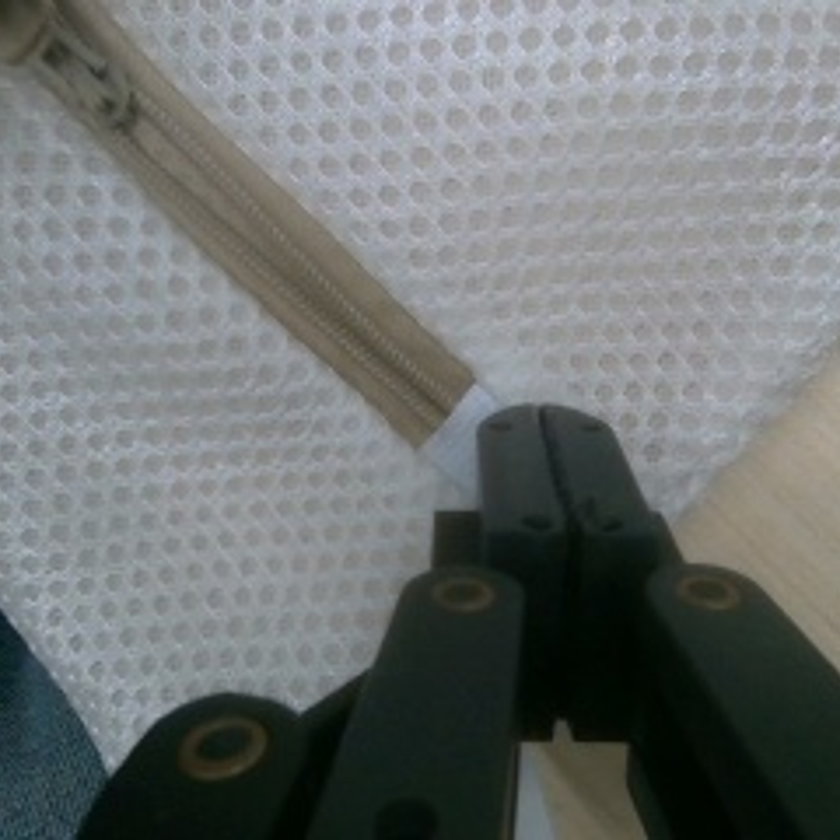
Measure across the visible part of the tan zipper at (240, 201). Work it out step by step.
True size ≈ 1.4 cm
Edge pixels: (200, 246), (264, 176)
Size in the image = √((264 − 200)² + (246 − 176)²) = 95 px
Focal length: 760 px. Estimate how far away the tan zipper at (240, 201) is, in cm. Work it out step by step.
Distance = focal length × true size ÷ size in the image = 760 × 1.4 ÷ 95 = 11.2 cm
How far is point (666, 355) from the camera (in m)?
0.11
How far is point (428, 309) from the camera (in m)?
0.11
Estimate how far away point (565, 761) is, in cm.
9.7
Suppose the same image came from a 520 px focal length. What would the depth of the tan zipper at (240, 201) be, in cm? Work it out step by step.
Distance = focal length × true size ÷ size in the image = 520 × 1.4 ÷ 95 = 7.7 cm
